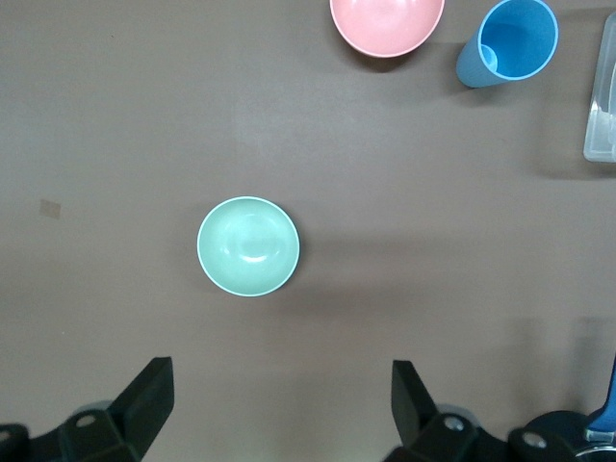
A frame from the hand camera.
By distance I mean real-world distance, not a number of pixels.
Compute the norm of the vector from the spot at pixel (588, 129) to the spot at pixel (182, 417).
28.9 inches

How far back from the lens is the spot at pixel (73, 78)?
20.1 inches

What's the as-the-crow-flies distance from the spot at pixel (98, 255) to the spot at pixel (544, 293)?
26.1 inches

